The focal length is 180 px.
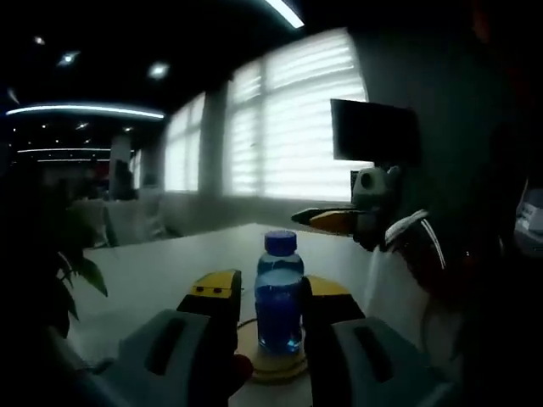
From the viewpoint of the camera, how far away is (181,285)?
41.7 centimetres

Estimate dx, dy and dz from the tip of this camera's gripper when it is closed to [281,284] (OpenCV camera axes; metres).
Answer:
(0.009, 0.051, 0.067)

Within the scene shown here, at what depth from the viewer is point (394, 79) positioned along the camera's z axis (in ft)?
3.250

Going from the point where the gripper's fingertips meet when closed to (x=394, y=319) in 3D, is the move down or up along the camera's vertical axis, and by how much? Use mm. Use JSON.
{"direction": "down", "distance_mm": 214}

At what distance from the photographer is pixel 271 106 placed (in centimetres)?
179.2

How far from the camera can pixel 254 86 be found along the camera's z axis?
1916 mm

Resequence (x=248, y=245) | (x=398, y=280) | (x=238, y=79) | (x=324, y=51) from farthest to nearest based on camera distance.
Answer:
(x=238, y=79), (x=324, y=51), (x=248, y=245), (x=398, y=280)

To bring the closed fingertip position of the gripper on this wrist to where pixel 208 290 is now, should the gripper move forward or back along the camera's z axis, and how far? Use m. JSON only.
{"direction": "back", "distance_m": 0.043}

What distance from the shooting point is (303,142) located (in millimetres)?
1604

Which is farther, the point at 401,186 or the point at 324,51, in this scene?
the point at 324,51

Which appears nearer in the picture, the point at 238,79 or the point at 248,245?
the point at 248,245

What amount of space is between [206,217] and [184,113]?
211.7 cm

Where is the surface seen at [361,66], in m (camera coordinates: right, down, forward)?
(0.777, -1.188, 1.171)

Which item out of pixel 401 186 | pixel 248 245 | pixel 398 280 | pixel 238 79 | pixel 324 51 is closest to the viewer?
pixel 401 186

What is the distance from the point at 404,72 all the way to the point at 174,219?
161.34 inches

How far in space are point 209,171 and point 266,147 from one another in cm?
103.1

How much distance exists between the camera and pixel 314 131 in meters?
1.532

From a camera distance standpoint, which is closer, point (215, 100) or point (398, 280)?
point (398, 280)

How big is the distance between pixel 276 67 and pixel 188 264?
2157 mm

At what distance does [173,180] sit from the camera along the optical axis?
122.81 inches

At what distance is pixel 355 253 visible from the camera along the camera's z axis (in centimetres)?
67.7

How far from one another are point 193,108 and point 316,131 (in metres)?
2.402

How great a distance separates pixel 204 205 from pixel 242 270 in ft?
7.195

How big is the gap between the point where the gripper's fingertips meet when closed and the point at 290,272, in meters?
0.085

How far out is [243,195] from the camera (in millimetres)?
2051

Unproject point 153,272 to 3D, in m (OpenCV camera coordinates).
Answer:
(-0.405, 0.249, 0.453)

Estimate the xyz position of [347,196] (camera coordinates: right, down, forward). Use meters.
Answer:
(0.589, -0.008, 1.390)
